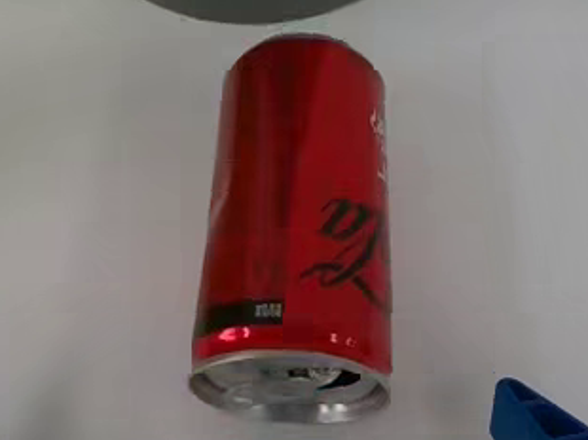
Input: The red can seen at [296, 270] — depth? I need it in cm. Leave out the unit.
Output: 18.2
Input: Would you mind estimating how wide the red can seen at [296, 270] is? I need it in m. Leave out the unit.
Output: 0.049
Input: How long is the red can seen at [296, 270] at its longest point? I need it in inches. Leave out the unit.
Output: 4.4
